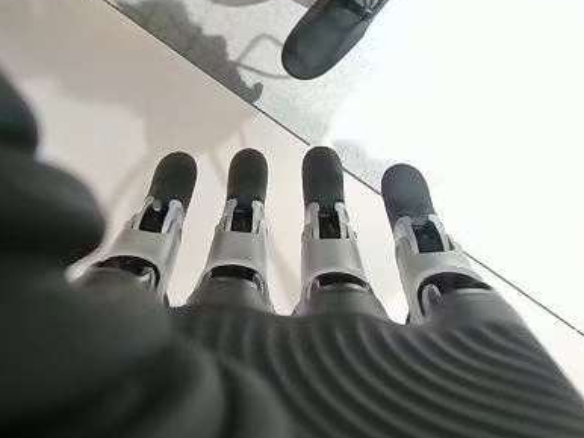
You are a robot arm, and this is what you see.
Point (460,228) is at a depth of 57.9 cm.
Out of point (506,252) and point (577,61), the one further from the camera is point (506,252).
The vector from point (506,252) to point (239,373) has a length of 58.7 cm.
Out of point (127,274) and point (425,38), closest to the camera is point (127,274).
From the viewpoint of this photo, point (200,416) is 5.4 cm away.
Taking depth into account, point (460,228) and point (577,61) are 22.1 cm apart.
